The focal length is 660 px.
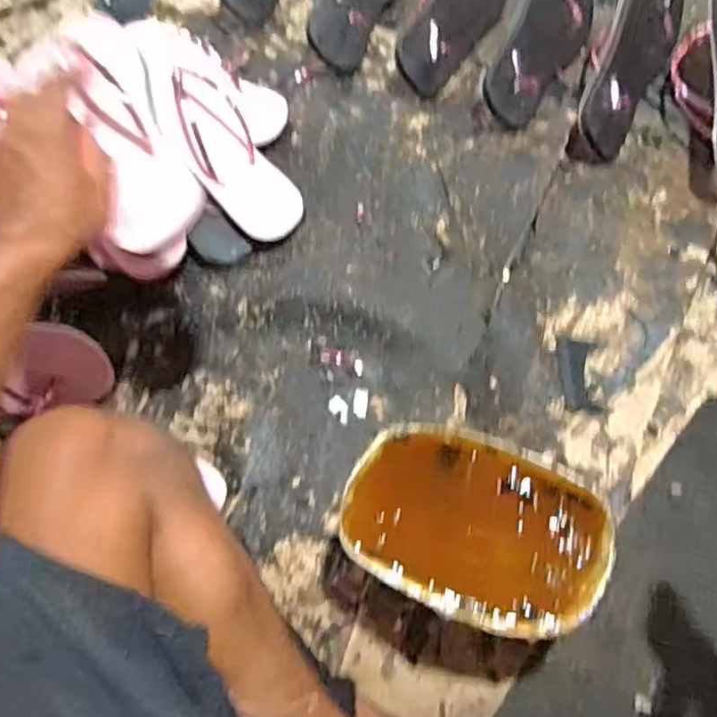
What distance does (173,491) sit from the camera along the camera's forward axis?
1.489 feet

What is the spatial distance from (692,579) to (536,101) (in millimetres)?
497

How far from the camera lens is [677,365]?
1.984 ft

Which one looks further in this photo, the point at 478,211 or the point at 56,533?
the point at 478,211

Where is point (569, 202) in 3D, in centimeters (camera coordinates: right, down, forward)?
(22.1, -16.2, 67.3)

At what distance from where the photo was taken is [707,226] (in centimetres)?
65.0

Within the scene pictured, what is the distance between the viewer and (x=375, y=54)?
75.6 centimetres

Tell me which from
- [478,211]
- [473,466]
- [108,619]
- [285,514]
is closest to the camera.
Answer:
[108,619]

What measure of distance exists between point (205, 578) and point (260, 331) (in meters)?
0.282

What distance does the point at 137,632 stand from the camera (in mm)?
400

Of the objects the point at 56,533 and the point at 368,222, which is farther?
the point at 368,222

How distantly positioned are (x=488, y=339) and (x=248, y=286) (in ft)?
0.804

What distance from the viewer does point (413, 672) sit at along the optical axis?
0.553m

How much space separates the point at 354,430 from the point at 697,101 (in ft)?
1.705

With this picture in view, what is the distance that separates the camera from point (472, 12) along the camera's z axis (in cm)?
74.2

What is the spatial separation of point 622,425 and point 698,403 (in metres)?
0.073

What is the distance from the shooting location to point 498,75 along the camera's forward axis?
26.41 inches

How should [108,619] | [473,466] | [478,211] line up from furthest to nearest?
[478,211] → [473,466] → [108,619]

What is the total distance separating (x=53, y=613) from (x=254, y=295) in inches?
13.82

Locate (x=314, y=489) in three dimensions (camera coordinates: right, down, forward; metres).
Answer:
(-0.039, 0.122, 0.613)

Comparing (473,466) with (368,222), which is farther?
(368,222)

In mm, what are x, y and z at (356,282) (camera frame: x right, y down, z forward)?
(-1, -76, 665)

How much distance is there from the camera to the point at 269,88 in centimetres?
74.5
